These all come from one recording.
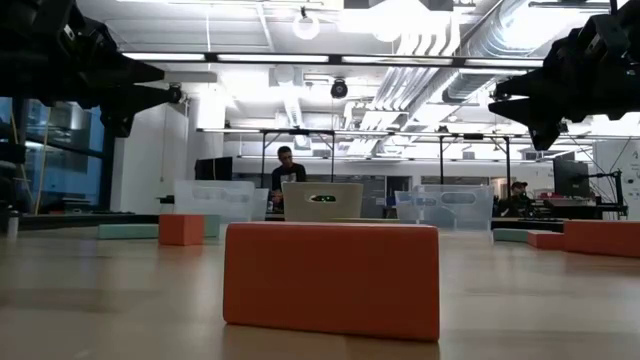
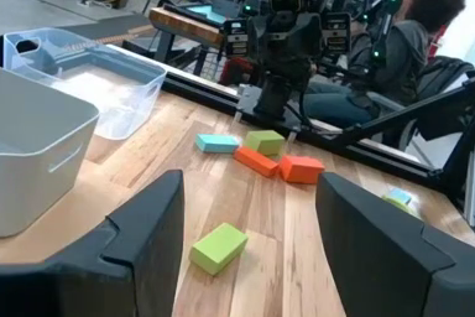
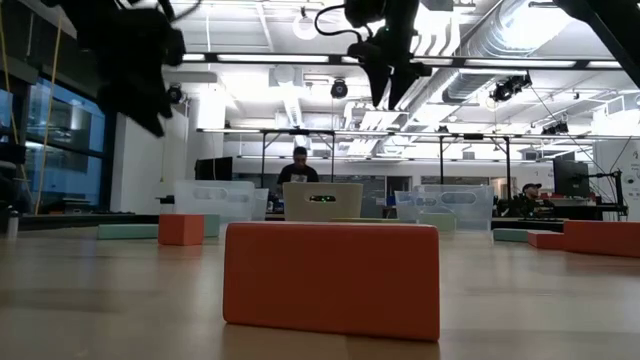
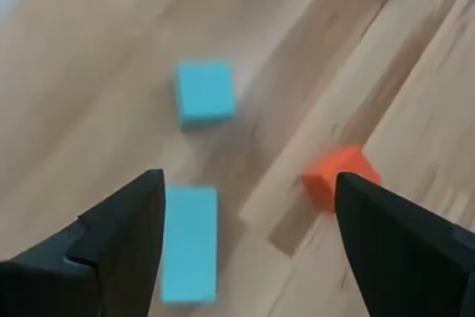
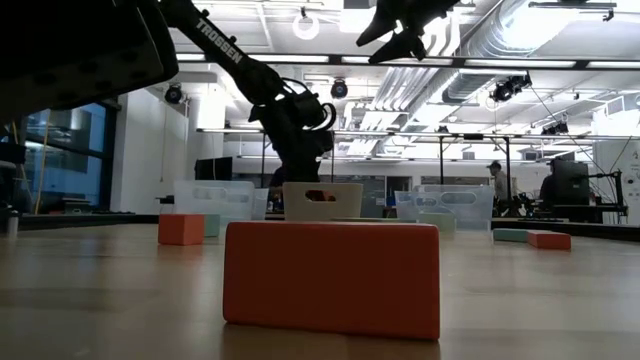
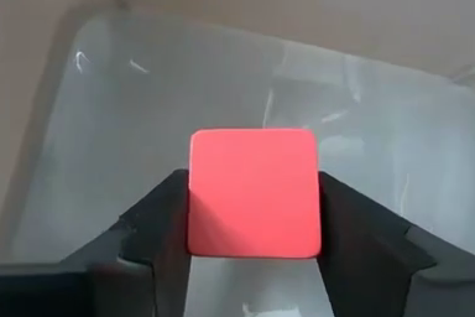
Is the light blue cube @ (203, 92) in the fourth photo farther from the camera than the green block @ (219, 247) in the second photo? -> no
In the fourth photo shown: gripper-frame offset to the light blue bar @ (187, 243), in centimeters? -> 3.0 cm left, 7.7 cm down, 8.1 cm forward
